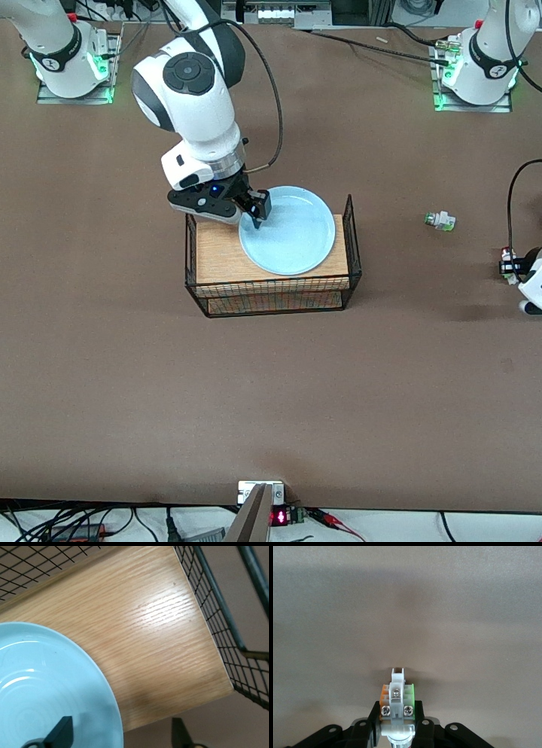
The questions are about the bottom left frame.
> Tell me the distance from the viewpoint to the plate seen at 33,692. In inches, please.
7.2 inches
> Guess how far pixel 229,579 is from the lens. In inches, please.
11.9 inches
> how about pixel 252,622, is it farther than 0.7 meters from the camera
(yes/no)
No
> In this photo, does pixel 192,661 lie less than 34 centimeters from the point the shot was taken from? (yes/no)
Yes
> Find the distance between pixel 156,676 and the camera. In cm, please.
16.4 centimeters
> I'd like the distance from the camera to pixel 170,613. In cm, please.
16.2 centimeters
